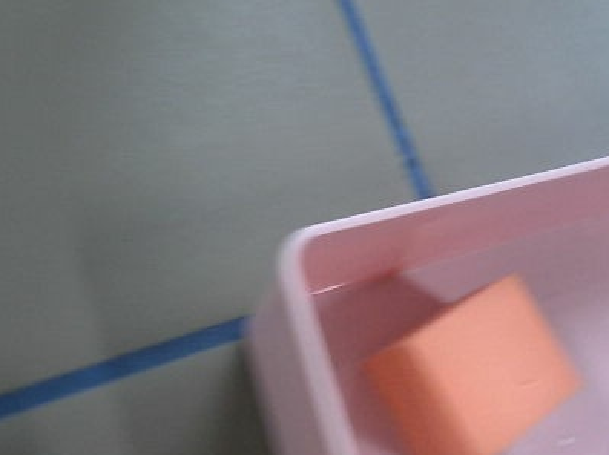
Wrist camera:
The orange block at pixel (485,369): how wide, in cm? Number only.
8.2
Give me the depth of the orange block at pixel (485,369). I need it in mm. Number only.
302
